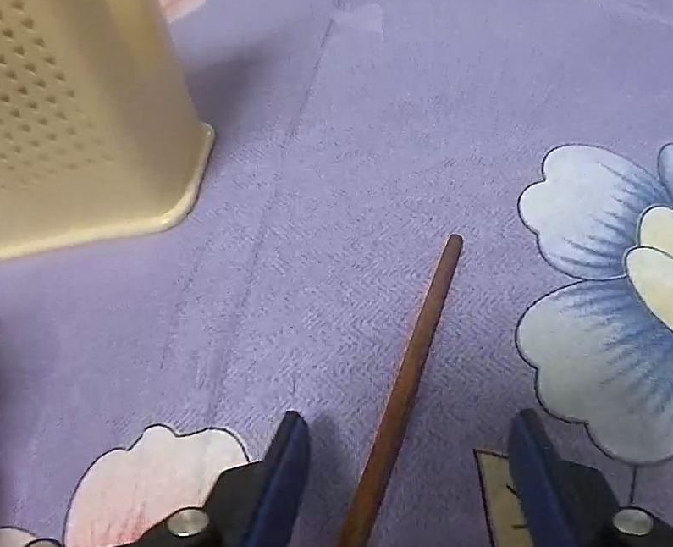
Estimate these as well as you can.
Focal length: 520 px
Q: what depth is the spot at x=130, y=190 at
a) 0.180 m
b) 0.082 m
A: a
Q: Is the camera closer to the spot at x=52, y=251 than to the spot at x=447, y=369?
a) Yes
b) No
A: b
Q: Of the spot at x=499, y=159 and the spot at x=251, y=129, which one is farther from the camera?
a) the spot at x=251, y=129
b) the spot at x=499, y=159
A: a
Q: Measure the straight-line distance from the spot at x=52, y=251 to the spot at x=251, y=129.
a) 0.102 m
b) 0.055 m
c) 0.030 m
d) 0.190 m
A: a
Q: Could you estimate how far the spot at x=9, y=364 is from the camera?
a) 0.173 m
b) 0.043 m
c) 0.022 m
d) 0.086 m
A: a
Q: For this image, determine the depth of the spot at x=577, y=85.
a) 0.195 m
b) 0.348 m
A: a
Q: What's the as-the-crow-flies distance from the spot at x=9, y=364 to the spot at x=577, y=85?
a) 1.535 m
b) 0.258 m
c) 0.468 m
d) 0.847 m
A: b
